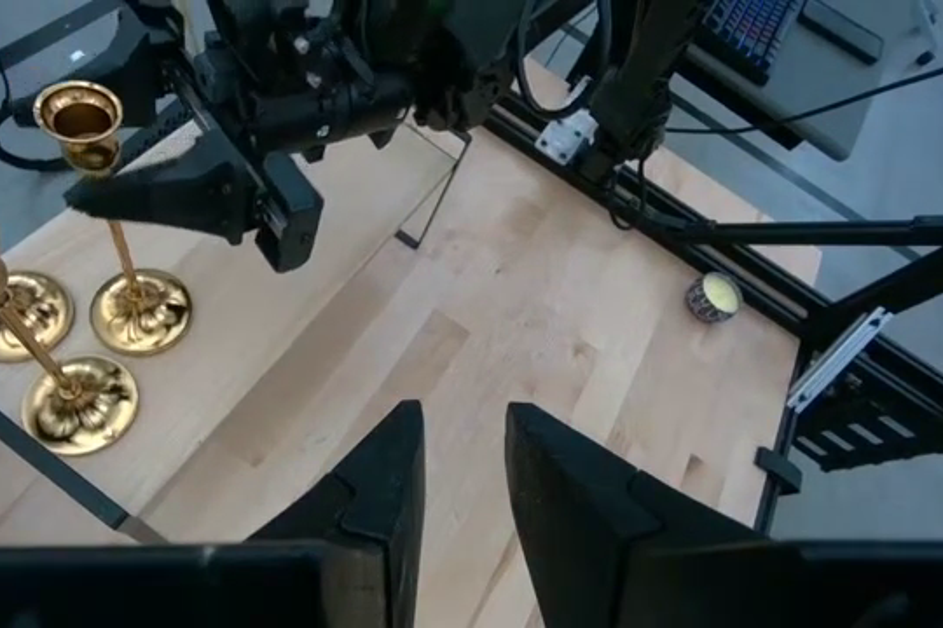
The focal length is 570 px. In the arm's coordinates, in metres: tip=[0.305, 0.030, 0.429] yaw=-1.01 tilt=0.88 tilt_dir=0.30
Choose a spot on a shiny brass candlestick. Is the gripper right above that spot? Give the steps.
Shiny brass candlestick: at (142, 311)
Where the gripper would land: (272, 574)
Error right in the picture ≈ -0.118 m
Error up in the picture ≈ 0.153 m
Picture right, in the arm's axes = (cos(yaw), sin(yaw)) = (cos(-1.01), sin(-1.01)) = (0.532, -0.847)
Picture up, in the arm's axes = (-sin(yaw), cos(yaw)) = (0.847, 0.532)
Move = error right × picture right + error up × picture up = -0.118 × (0.532, -0.847) + 0.153 × (0.847, 0.532) = (0.067, 0.181) m
Goal = tip + move = (0.305, 0.030) + (0.067, 0.181) = (0.372, 0.211) m
Distance to move = √(0.067² + 0.181²) = 0.193 m
Lined up (within 0.02 m)? 0.193 ≥ 0.02, so no
